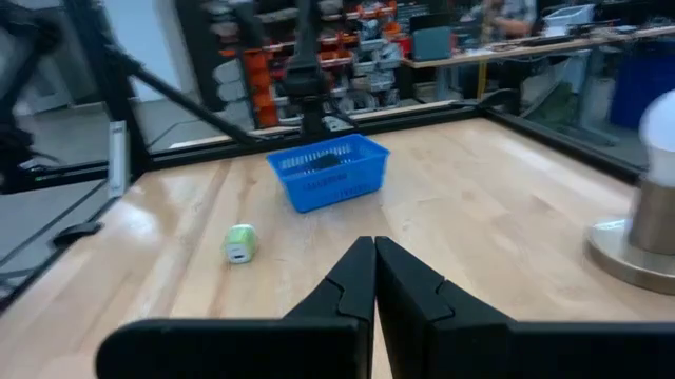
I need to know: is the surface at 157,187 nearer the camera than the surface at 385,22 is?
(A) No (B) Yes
B

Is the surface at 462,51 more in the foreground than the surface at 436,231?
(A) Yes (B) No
B

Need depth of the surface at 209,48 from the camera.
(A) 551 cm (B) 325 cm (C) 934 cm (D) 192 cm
B

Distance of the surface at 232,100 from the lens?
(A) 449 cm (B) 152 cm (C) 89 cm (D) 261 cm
D

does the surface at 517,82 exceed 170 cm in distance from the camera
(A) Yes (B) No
A

